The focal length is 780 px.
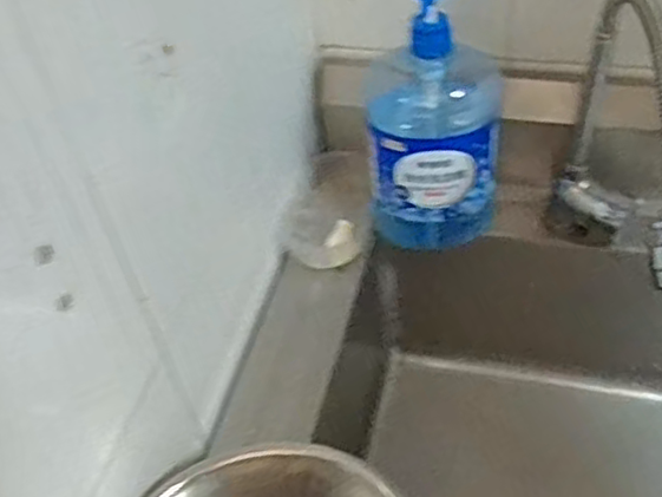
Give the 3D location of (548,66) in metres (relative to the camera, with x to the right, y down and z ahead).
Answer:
(0.216, -0.180, 0.752)

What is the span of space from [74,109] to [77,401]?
0.548ft

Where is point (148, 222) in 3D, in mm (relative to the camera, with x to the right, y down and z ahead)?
(-117, -17, 510)

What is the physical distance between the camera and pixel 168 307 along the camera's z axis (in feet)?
1.805

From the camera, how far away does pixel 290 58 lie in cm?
75.0

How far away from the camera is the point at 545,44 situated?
2.431ft

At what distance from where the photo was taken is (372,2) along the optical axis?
0.759 m

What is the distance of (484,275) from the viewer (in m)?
0.968

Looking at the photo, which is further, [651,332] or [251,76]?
[651,332]

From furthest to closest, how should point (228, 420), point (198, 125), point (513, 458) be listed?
point (513, 458) > point (228, 420) > point (198, 125)

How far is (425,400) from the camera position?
906 millimetres

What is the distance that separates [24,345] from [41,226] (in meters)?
0.061

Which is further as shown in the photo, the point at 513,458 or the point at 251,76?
the point at 513,458

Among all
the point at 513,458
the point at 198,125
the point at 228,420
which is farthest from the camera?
the point at 513,458

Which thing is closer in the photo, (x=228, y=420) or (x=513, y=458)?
(x=228, y=420)

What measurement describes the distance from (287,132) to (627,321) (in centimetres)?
45.3

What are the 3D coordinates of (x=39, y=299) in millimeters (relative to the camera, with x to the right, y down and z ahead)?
(-149, 26, 412)

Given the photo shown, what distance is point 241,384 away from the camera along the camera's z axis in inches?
26.64

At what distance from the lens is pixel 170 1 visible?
505 mm

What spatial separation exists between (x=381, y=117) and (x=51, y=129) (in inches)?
13.82

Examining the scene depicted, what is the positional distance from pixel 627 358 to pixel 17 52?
2.472 ft

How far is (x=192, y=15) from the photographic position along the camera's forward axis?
0.541 m

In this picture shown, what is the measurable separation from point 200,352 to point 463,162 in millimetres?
283
